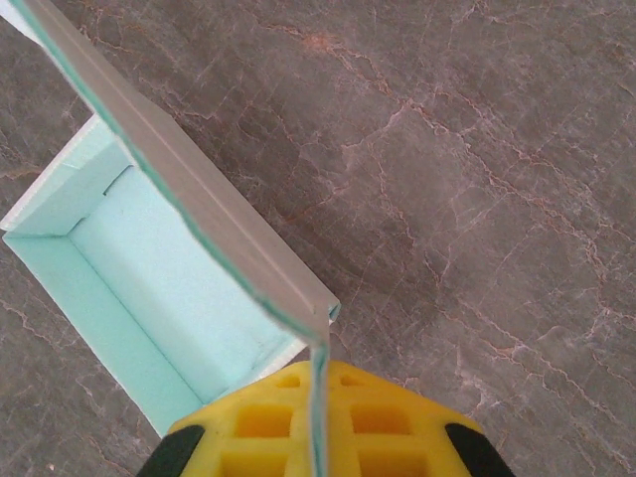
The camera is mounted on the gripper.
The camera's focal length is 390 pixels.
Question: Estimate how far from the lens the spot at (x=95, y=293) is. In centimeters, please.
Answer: Approx. 22.4 cm.

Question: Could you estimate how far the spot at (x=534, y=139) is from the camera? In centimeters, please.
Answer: Approx. 19.8 cm.

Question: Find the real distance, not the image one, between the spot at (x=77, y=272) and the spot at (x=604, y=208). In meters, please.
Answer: Approx. 0.288 m.

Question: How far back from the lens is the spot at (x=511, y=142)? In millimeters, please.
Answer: Approx. 200 mm.

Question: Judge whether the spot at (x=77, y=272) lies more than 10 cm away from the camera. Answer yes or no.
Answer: Yes.

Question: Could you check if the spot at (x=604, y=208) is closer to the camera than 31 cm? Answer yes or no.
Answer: Yes.

